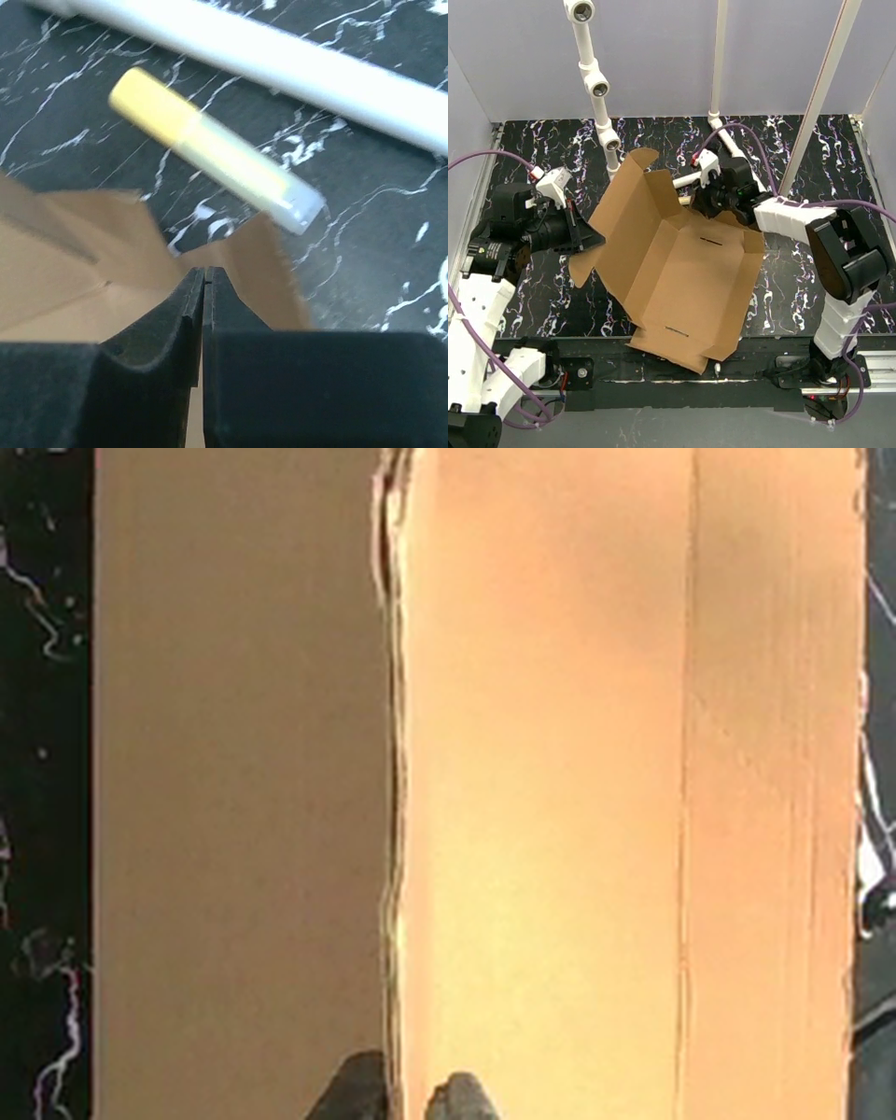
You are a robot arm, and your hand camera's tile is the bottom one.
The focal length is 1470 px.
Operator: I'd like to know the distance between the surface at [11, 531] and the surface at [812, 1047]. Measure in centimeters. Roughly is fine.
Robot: approximately 27 centimeters
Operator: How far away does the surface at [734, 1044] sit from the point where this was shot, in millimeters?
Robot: approximately 426 millimeters
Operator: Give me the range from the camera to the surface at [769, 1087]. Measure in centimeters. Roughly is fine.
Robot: approximately 43 centimeters
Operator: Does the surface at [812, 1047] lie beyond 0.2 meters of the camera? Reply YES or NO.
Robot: YES
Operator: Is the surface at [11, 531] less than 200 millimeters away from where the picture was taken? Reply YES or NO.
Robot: NO
